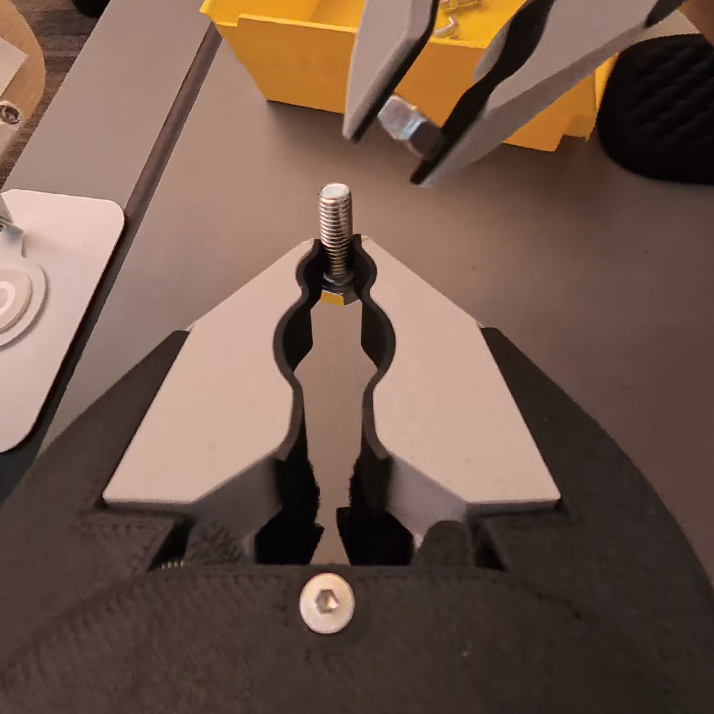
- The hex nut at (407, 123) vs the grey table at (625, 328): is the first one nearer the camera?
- yes
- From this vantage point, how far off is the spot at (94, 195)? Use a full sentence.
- The spot at (94, 195) lies at roughly 16.2 in from the camera.
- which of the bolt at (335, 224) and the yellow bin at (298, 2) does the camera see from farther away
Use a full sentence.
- Between the bolt at (335, 224) and the yellow bin at (298, 2), the greater distance from the camera belongs to the yellow bin.
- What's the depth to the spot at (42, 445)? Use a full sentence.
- As far as I can tell, the spot at (42, 445) is 14.1 in from the camera.
